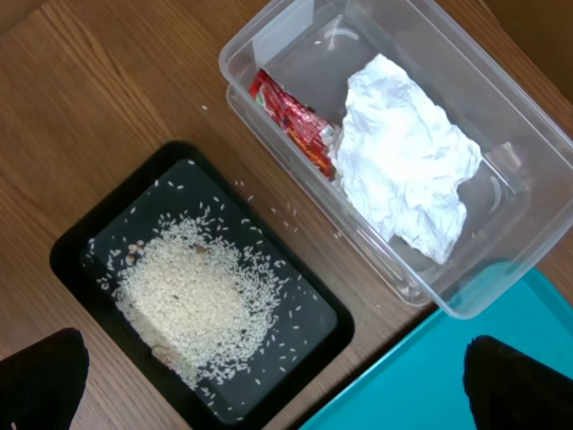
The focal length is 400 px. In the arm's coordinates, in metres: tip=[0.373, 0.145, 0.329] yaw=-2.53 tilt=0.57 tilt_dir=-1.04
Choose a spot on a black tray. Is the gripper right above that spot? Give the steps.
Black tray: pixel (237, 405)
Spot straight below the gripper: (260, 277)
Offset right in the image ≈ -0.023 m
Offset up in the image ≈ -0.134 m
Image right, in the arm's axes = (cos(yaw), sin(yaw)) = (cos(-2.53), sin(-2.53)) = (-0.819, -0.574)
Image up, in the arm's axes = (-sin(yaw), cos(yaw)) = (0.574, -0.819)
Move = offset right * image right + offset up * image up = -0.023 * (-0.819, -0.574) + (-0.134) * (0.574, -0.819) = (-0.058, 0.123) m
New position = tip + move = (0.373, 0.145) + (-0.058, 0.123) = (0.315, 0.268) m
Distance to move = sqrt((-0.058)^2 + 0.123^2) = 0.136 m
Lined up (within 0.02 m)? 0.136 >= 0.02, so no
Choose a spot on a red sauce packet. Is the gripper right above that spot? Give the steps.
Red sauce packet: pixel (305, 127)
Spot straight below the gripper: (260, 277)
Offset right in the image ≈ 0.046 m
Offset up in the image ≈ 0.161 m
Image right, in the arm's axes = (cos(yaw), sin(yaw)) = (cos(-2.53), sin(-2.53)) = (-0.819, -0.574)
Image up, in the arm's axes = (-sin(yaw), cos(yaw)) = (0.574, -0.819)
Move = offset right * image right + offset up * image up = 0.046 * (-0.819, -0.574) + 0.161 * (0.574, -0.819) = (0.055, -0.158) m
New position = tip + move = (0.373, 0.145) + (0.055, -0.158) = (0.428, -0.013) m
Distance to move = sqrt(0.055^2 + (-0.158)^2) = 0.167 m
Lined up (within 0.02 m)? 0.167 >= 0.02, so no
